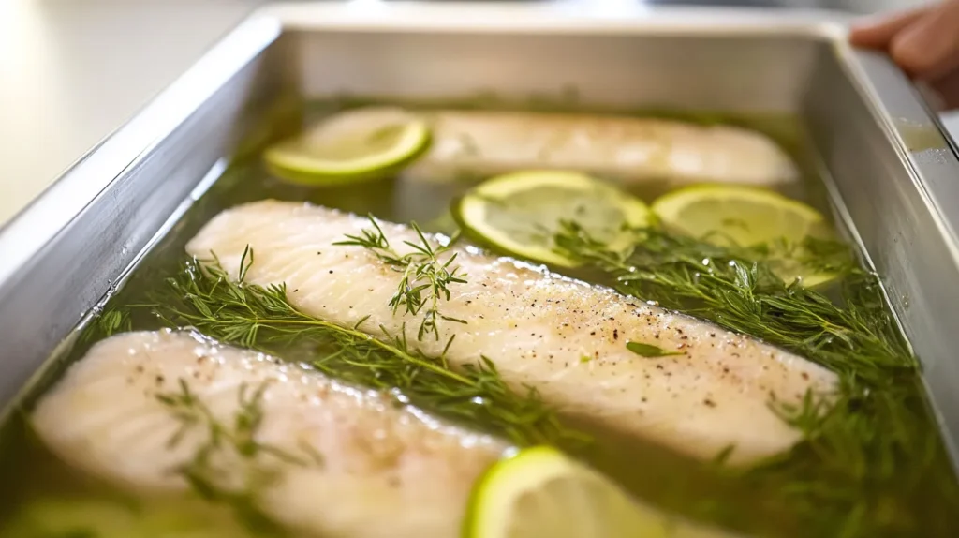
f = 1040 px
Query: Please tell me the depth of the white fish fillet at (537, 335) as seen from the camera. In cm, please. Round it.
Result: Somewhere near 28 centimeters.
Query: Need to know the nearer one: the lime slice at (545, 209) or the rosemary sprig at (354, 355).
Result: The rosemary sprig.
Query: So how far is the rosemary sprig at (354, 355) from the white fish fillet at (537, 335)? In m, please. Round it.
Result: ~0.05 meters
